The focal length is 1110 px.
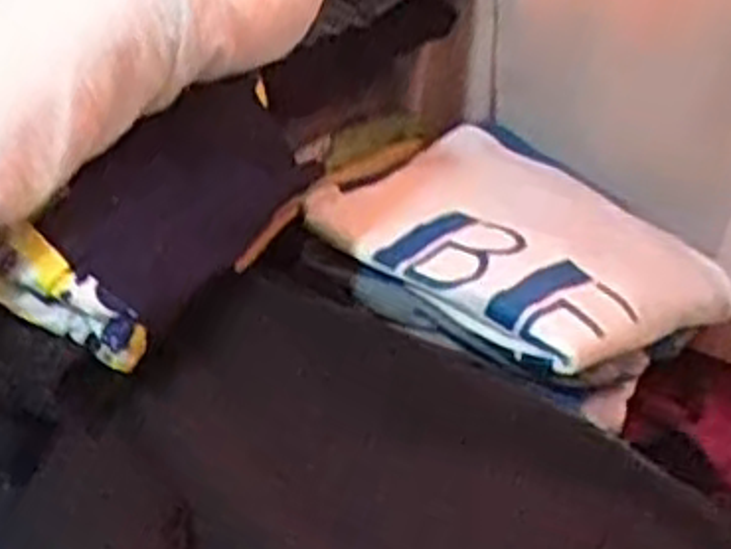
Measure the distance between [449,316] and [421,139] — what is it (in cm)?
24.6

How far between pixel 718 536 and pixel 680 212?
0.600 metres

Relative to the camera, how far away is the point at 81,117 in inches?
21.81

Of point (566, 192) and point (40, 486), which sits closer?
point (40, 486)

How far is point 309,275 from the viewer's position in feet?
2.347

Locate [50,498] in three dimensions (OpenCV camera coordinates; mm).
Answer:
(-168, 120, 570)

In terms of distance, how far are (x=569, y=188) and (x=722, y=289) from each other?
0.406ft

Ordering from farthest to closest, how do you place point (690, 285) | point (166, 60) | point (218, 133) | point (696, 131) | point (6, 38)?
point (696, 131) > point (690, 285) > point (218, 133) > point (166, 60) > point (6, 38)

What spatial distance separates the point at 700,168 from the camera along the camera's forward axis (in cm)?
108.5

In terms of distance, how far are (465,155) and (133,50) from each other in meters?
0.343

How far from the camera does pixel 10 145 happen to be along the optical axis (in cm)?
52.1

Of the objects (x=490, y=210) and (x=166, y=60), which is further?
(x=490, y=210)

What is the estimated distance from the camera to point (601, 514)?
55.6 centimetres

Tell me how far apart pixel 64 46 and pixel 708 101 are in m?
0.623

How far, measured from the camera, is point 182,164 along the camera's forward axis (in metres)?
0.729

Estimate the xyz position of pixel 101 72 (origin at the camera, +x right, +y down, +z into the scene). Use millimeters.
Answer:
(-133, -102, 553)

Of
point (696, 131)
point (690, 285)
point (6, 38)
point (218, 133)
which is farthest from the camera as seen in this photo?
point (696, 131)

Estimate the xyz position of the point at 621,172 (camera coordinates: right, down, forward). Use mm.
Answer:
(229, -91, 1058)

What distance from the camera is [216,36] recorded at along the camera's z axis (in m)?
0.577

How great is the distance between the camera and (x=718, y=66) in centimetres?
92.5

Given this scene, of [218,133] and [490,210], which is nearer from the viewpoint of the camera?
[218,133]

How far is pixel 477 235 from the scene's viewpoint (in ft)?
2.432

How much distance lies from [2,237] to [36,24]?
0.112 meters
